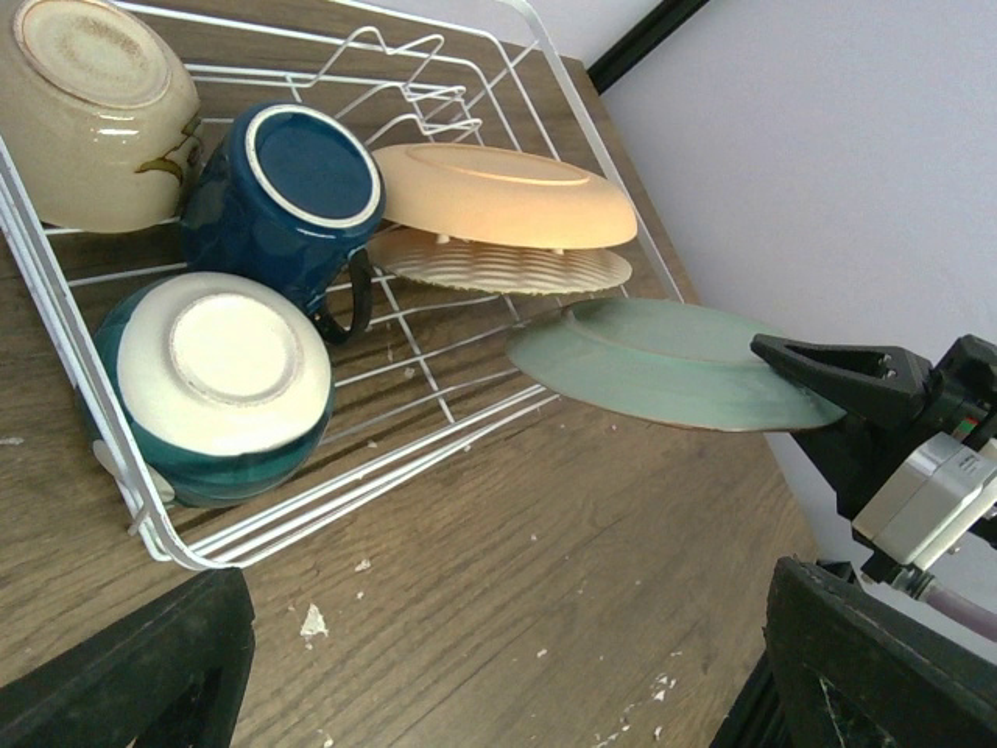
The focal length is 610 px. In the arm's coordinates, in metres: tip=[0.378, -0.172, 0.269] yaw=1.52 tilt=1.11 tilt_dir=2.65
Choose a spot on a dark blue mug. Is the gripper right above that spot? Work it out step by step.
Dark blue mug: pixel (285, 206)
Where the gripper would land: (136, 677)
Gap right in the image ≈ -0.009 m (measured parallel to the ground, though from here the point appears right of the landing spot)
Gap up in the image ≈ 0.194 m
Image right, in the arm's axes = (cos(yaw), sin(yaw)) = (cos(1.52), sin(1.52)) = (0.051, 0.999)
Image up, in the arm's axes = (-sin(yaw), cos(yaw)) = (-0.999, 0.051)
Move = gap right × image right + gap up × image up = -0.009 × (0.051, 0.999) + 0.194 × (-0.999, 0.051) = (-0.194, 0.001) m
Target = tip + move = (0.378, -0.172) + (-0.194, 0.001) = (0.184, -0.171) m
Length of the move = √((-0.194)² + 0.001²) = 0.194 m
Lined up (within 0.02 m)? 0.194 ≥ 0.02, so no
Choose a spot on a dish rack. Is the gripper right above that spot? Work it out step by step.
Dish rack: pixel (447, 401)
Where the gripper would land: (136, 677)
Gap right in the image ≈ 0.157 m
Gap up in the image ≈ 0.186 m
Image right, in the arm's axes = (cos(yaw), sin(yaw)) = (cos(1.52), sin(1.52)) = (0.051, 0.999)
Image up, in the arm's axes = (-sin(yaw), cos(yaw)) = (-0.999, 0.051)
Move = gap right × image right + gap up × image up = 0.157 × (0.051, 0.999) + 0.186 × (-0.999, 0.051) = (-0.178, 0.166) m
Target = tip + move = (0.378, -0.172) + (-0.178, 0.166) = (0.200, -0.006) m
Length of the move = √((-0.178)² + 0.166²) = 0.243 m
Lined up (within 0.02 m)? 0.243 ≥ 0.02, so no
